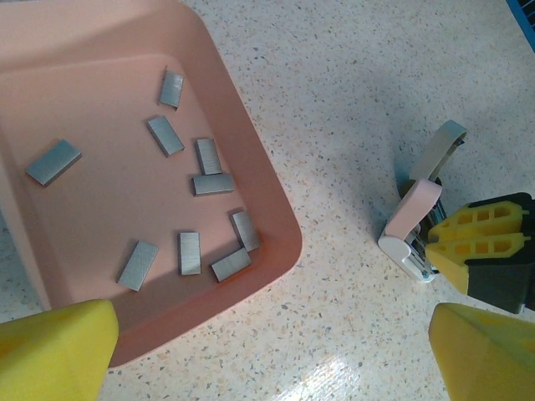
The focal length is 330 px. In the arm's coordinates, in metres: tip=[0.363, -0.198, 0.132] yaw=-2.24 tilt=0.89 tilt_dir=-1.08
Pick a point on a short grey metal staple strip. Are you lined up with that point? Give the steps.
Short grey metal staple strip: pixel (63, 154)
Going straight down, the gripper lands at: (201, 314)
Offset right in the image: about -0.078 m
Offset up in the image: about 0.084 m
Image right, in the arm's axes = (cos(yaw), sin(yaw)) = (cos(-2.24), sin(-2.24)) = (-0.620, -0.784)
Image up, in the arm's axes = (-sin(yaw), cos(yaw)) = (0.784, -0.620)
Move = offset right * image right + offset up * image up = -0.078 * (-0.620, -0.784) + 0.084 * (0.784, -0.620) = (0.114, 0.009) m
New position = tip + move = (0.363, -0.198) + (0.114, 0.009) = (0.477, -0.189) m
Length of the move = sqrt(0.114^2 + 0.009^2) = 0.114 m
Lined up (within 0.02 m)? 0.114 >= 0.02, so no
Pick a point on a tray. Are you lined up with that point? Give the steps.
Tray: pixel (84, 64)
Going straight down, the gripper lands at: (201, 314)
Offset right in the image: about -0.079 m
Offset up in the image: about 0.148 m
Image right, in the arm's axes = (cos(yaw), sin(yaw)) = (cos(-2.24), sin(-2.24)) = (-0.620, -0.784)
Image up, in the arm's axes = (-sin(yaw), cos(yaw)) = (0.784, -0.620)
Move = offset right * image right + offset up * image up = -0.079 * (-0.620, -0.784) + 0.148 * (0.784, -0.620) = (0.165, -0.030) m
New position = tip + move = (0.363, -0.198) + (0.165, -0.030) = (0.528, -0.228) m
Length of the move = sqrt(0.165^2 + (-0.030)^2) = 0.168 m
Lined up (within 0.02 m)? 0.168 >= 0.02, so no
